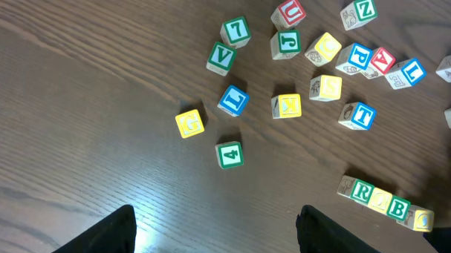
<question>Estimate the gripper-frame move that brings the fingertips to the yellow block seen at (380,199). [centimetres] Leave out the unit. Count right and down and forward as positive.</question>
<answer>[23, 16, 19]</answer>
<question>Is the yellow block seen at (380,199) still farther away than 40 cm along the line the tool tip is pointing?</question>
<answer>No</answer>
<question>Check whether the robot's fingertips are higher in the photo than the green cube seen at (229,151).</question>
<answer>No</answer>
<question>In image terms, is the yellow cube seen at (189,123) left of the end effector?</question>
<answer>Yes</answer>
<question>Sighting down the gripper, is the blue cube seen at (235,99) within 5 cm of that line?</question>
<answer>Yes</answer>
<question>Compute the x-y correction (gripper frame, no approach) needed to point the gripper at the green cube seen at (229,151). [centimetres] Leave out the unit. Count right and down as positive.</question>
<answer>[2, 9]</answer>
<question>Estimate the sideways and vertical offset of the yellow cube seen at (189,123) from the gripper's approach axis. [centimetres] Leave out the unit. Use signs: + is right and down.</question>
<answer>[-3, 5]</answer>
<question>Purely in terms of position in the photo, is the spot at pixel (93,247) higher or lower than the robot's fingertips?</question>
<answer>Lower</answer>
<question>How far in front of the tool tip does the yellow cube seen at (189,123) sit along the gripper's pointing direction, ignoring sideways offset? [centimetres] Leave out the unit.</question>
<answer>21</answer>
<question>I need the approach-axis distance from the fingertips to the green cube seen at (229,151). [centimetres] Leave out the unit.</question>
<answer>20</answer>
